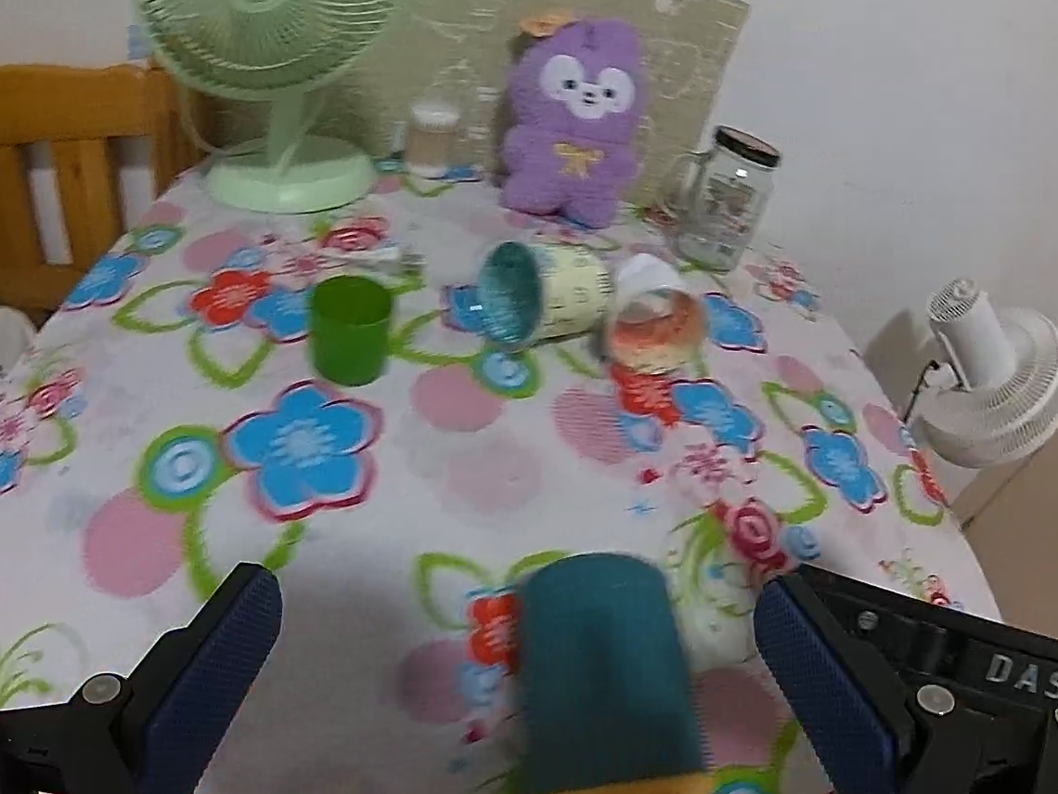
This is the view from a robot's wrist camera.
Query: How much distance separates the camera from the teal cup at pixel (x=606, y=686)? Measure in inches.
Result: 6.9 in
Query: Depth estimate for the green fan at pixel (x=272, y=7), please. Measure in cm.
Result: 30.1 cm
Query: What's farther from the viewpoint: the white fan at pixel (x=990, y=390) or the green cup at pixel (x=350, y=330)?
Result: The white fan
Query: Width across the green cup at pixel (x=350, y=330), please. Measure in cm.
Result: 4.7 cm
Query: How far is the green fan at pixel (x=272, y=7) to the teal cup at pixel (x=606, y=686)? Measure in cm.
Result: 44.2 cm
